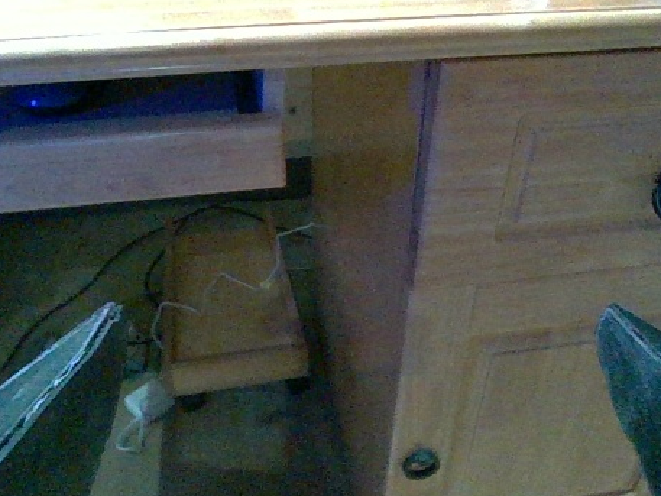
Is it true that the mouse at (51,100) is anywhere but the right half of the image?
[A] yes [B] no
[A]
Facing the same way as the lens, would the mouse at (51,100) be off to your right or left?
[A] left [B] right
[A]
